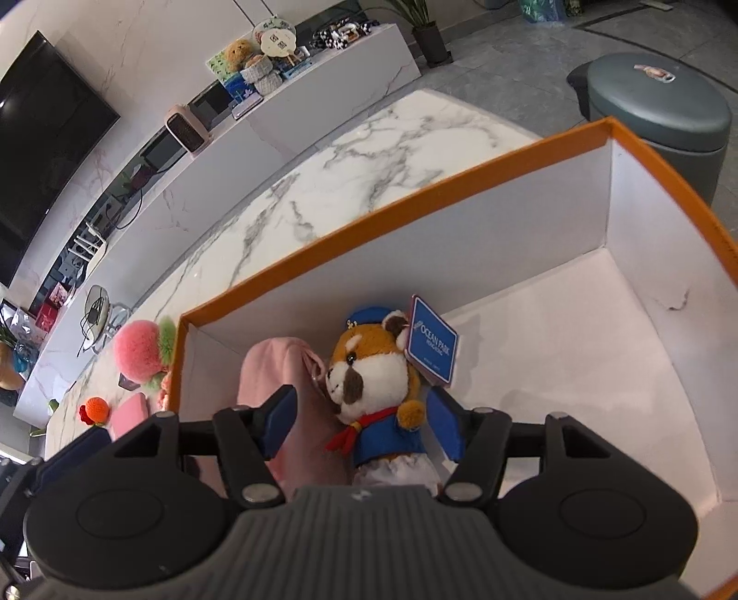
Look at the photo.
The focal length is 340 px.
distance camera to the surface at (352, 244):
180 mm.
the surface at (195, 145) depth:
1132 mm.
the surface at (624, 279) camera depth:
186 mm.
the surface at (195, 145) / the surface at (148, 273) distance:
644 mm.
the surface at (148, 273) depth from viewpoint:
1392 mm.
